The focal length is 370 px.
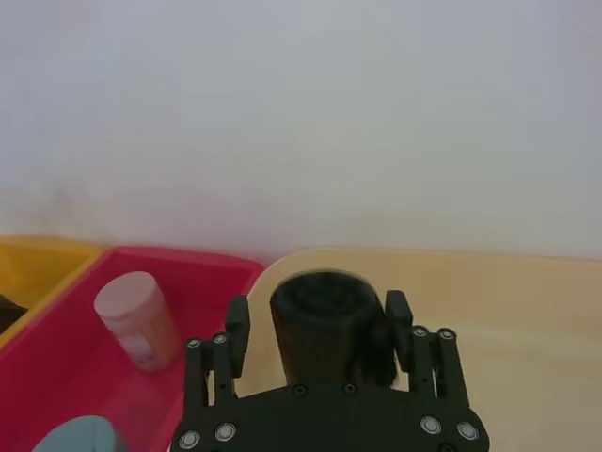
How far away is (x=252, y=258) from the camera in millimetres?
367

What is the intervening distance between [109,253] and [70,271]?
0.072 metres

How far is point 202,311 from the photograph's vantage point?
37.5 centimetres

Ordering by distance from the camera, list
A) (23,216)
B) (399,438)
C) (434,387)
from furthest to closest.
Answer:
(23,216), (434,387), (399,438)

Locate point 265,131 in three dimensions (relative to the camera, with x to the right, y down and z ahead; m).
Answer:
(-0.028, -0.073, 0.285)

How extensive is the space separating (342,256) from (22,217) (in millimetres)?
378

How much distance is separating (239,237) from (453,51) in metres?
0.235

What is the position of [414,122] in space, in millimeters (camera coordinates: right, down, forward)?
(76, -70, 252)

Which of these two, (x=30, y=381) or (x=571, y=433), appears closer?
(x=571, y=433)

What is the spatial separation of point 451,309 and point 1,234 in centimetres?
52.1

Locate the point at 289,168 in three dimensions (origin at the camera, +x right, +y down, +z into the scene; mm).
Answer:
(-11, -47, 299)

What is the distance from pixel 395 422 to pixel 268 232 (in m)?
0.255

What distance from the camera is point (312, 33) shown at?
0.235 m

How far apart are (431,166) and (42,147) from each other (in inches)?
14.06

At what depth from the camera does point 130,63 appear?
0.280 meters

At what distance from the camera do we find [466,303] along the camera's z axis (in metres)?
0.310

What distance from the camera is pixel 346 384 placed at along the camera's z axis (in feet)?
0.369

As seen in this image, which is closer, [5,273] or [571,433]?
[571,433]

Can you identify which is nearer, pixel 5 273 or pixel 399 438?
pixel 399 438

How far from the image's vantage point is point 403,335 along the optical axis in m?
0.152

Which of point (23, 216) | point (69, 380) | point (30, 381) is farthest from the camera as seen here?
point (23, 216)

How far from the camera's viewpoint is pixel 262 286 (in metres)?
0.304

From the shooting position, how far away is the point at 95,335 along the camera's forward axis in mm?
356
